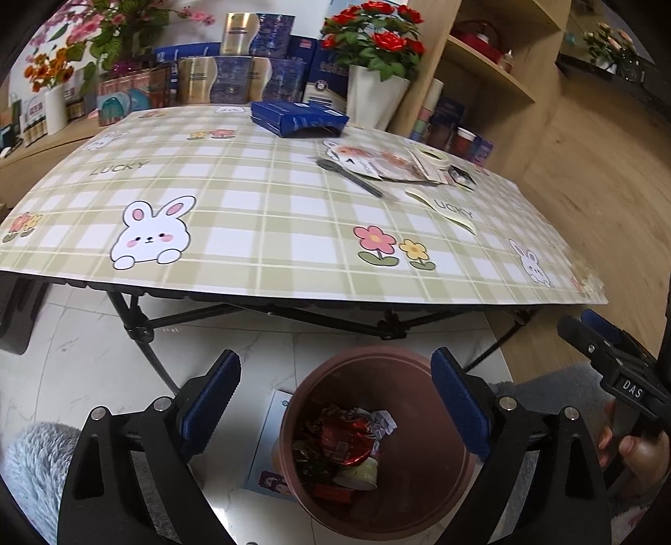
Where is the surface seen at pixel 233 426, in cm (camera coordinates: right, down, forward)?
(-22.8, 33.4, 48.5)

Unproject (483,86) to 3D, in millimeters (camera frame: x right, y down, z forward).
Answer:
(640, -826, 731)

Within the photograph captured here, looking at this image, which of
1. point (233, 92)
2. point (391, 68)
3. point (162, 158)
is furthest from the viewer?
point (233, 92)

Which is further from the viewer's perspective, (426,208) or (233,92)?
(233,92)

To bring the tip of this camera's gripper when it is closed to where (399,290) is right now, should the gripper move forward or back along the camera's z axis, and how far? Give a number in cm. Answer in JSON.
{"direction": "forward", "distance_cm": 6.8}

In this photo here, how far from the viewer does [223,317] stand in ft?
2.222

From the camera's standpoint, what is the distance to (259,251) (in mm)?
188

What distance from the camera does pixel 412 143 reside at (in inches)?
23.11

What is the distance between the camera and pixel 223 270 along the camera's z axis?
167mm

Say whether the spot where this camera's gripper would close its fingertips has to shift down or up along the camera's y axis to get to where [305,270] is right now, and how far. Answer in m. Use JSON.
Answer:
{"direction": "up", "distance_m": 0.041}

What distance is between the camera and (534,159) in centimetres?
68.0

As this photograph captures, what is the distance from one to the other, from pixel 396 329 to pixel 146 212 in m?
0.378

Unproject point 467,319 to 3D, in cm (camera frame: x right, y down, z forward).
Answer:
(53.0, 16.0, 92.1)

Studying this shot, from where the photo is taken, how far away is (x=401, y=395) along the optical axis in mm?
393

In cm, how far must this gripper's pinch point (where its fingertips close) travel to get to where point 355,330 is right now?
24.0

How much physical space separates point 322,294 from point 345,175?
0.200 metres

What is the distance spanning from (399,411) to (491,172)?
80.1 cm

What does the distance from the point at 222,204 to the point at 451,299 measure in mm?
223

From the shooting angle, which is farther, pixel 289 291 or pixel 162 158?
pixel 162 158

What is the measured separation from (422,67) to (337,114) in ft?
1.228

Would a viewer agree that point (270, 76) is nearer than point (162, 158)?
No

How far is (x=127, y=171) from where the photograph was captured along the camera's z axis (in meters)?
0.222

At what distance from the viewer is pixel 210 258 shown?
0.171 metres

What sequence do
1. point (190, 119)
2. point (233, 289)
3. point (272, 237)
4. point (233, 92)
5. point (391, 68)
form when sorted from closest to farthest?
point (233, 289) < point (272, 237) < point (190, 119) < point (391, 68) < point (233, 92)

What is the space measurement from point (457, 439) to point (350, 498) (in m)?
0.230

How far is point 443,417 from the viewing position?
1.075 feet

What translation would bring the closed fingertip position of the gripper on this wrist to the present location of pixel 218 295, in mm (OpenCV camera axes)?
(-74, -24, 25)
